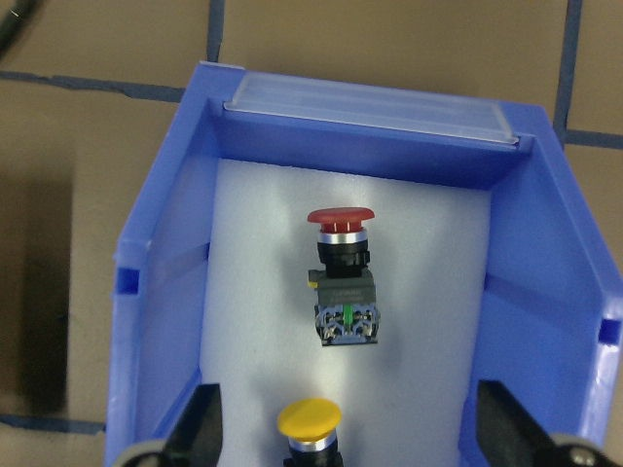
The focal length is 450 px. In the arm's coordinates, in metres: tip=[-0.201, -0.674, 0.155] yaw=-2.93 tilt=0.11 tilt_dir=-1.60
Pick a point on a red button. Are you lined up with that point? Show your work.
Red button: at (343, 282)
Spot straight below the gripper: (330, 334)
Error right in the picture ~ 0.007 m
Error up in the picture ~ 0.030 m
Picture right, in the arm's axes = (cos(yaw), sin(yaw)) = (cos(-2.93), sin(-2.93)) = (-0.978, -0.210)
Picture up, in the arm's axes = (-sin(yaw), cos(yaw)) = (0.210, -0.978)
Move = error right * picture right + error up * picture up = 0.007 * (-0.978, -0.210) + 0.030 * (0.210, -0.978) = (-0.001, -0.031) m
Goal = tip + move = (-0.201, -0.674) + (-0.001, -0.031) = (-0.202, -0.705) m
Length of the move = sqrt((-0.001)**2 + (-0.031)**2) = 0.031 m
Lined up (within 0.02 m)? 0.031 >= 0.02, so no
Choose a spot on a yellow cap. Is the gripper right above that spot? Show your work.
Yellow cap: at (310, 421)
Spot straight below the gripper: (330, 334)
Error right in the picture ~ -0.012 m
Error up in the picture ~ -0.053 m
Picture right, in the arm's axes = (cos(yaw), sin(yaw)) = (cos(-2.93), sin(-2.93)) = (-0.978, -0.210)
Picture up, in the arm's axes = (-sin(yaw), cos(yaw)) = (0.210, -0.978)
Move = error right * picture right + error up * picture up = -0.012 * (-0.978, -0.210) + (-0.053) * (0.210, -0.978) = (0.001, 0.054) m
Goal = tip + move = (-0.201, -0.674) + (0.001, 0.054) = (-0.200, -0.620) m
Length of the move = sqrt(0.001**2 + 0.054**2) = 0.054 m
Lined up (within 0.02 m)? 0.054 >= 0.02, so no
